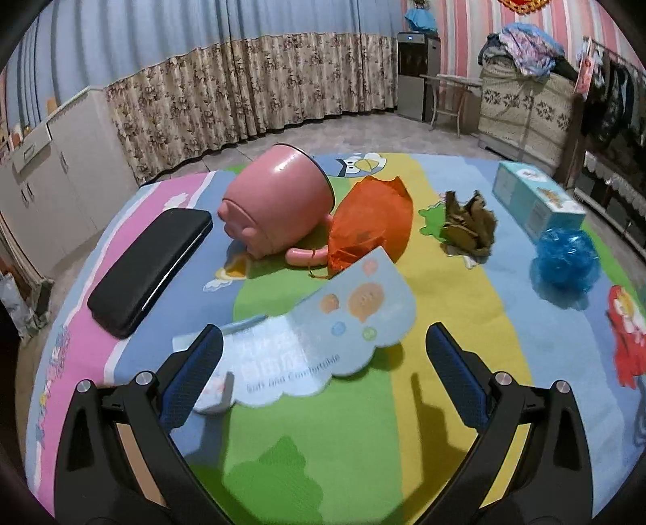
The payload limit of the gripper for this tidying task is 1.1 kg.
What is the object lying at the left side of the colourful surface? It is a black, rounded rectangular case.
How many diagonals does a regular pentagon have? A regular pentagon has five diagonals.
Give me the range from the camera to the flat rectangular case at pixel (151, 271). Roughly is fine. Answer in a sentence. I'd say 18 cm.
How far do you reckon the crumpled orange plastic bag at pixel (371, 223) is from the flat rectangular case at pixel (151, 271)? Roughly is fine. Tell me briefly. Around 19 cm, point to point.
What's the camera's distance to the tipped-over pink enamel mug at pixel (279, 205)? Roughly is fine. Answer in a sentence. The depth is 17 cm.
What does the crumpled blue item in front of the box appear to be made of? Thin, shiny plastic
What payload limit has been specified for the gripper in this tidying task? The specified payload limit is 1.1 kg.
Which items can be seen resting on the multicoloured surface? The items are a black case, a pink rounded object, a crumpled orange item, a pale-blue printed piece, a crumpled brown scrap, a light-blue box and a crumpled blue ball.
